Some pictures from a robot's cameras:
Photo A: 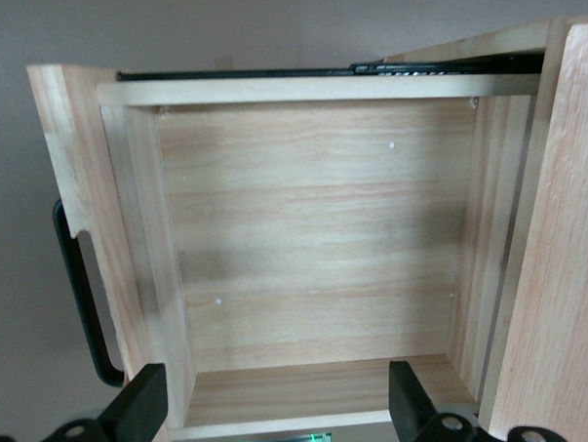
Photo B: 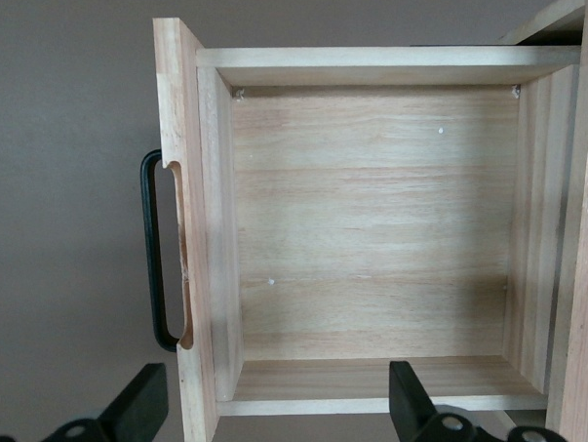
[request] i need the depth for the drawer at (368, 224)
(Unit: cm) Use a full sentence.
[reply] The drawer at (368, 224) is at a depth of 35.5 cm.
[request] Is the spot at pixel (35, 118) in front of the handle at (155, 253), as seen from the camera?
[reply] no
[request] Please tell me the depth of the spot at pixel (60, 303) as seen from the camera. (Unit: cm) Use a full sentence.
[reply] The camera is separated from the spot at pixel (60, 303) by 59.1 cm.
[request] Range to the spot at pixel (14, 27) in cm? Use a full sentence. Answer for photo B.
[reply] The image puts the spot at pixel (14, 27) at a depth of 54.0 cm.
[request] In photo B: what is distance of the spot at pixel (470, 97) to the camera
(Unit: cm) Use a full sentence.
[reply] The spot at pixel (470, 97) appears at a camera distance of 33.5 cm.
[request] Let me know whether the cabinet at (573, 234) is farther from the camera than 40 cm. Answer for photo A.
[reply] no
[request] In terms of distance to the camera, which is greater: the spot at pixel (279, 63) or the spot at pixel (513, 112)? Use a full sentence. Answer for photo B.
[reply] Of the spot at pixel (279, 63) and the spot at pixel (513, 112), the one sitting further away is the spot at pixel (513, 112).
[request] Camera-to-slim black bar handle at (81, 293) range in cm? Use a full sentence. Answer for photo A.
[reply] The distance between the lens and the slim black bar handle at (81, 293) is 28.2 cm.
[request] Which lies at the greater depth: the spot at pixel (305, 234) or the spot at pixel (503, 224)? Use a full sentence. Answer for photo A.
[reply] Comparing the spot at pixel (503, 224) and the spot at pixel (305, 234), the more distant object is the spot at pixel (305, 234).
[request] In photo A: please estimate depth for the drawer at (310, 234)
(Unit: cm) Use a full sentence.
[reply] The drawer at (310, 234) appears at a camera distance of 33.8 cm.
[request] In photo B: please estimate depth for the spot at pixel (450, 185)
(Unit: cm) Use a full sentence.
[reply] The camera is separated from the spot at pixel (450, 185) by 34.7 cm.
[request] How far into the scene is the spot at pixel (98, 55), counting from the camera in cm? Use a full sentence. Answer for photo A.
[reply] From where the picture was taken, the spot at pixel (98, 55) is about 47.1 cm away.
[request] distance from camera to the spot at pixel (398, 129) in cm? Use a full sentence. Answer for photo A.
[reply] The distance from the camera to the spot at pixel (398, 129) is 31.0 cm.
